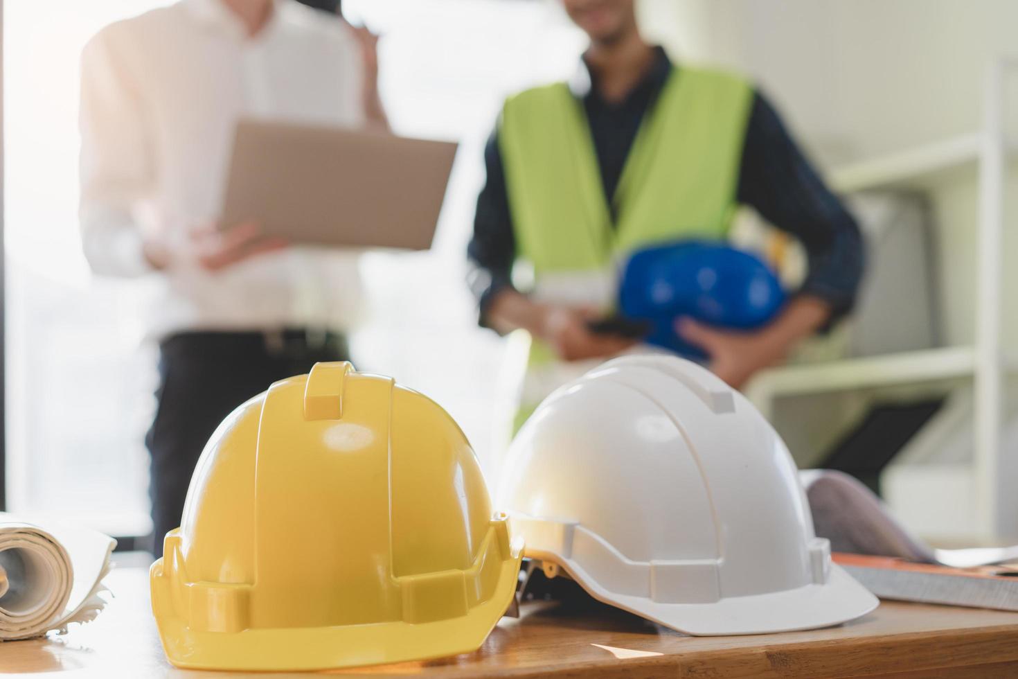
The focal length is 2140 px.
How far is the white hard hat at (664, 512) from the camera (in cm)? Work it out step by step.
Edge pixels: (508, 451), (878, 602)
True size ≈ 33.4 cm
Size in the image = √((878 - 508)² + (602 - 451)²) = 400 px
Distance = focal length × true size / size in the image = 2140 × 33.4 / 400 = 178.7 cm
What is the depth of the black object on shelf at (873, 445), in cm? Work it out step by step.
Edge pixels: (945, 396), (874, 493)
True size ≈ 19.7 cm
Size in the image = √((945 - 874)² + (493 - 396)²) = 120 px
Distance = focal length × true size / size in the image = 2140 × 19.7 / 120 = 351.3 cm
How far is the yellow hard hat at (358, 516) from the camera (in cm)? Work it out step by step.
Edge pixels: (150, 567), (519, 567)
True size ≈ 28.8 cm
Size in the image = 519 - 150 = 369 px
Distance = focal length × true size / size in the image = 2140 × 28.8 / 369 = 167.0 cm
